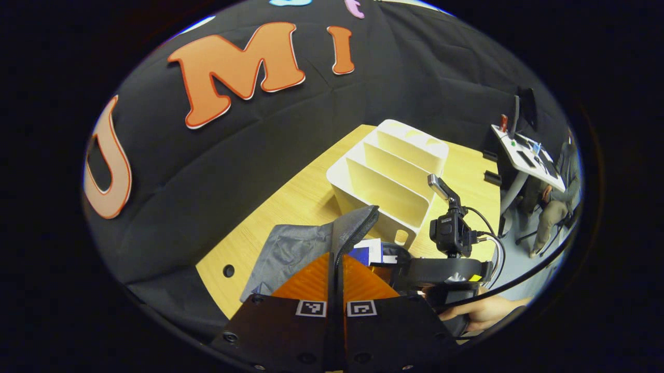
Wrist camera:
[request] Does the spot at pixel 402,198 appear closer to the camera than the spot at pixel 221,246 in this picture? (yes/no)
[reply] Yes
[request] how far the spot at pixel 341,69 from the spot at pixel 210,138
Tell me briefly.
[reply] roughly 0.574 m
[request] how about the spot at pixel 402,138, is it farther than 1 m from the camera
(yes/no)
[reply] No
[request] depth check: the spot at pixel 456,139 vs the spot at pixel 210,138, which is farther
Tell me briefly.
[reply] The spot at pixel 456,139 is further.
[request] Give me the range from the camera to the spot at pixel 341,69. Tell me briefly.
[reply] The camera is 0.512 m from the spot at pixel 341,69.
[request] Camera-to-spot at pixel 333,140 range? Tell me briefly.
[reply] About 0.764 m from the camera.
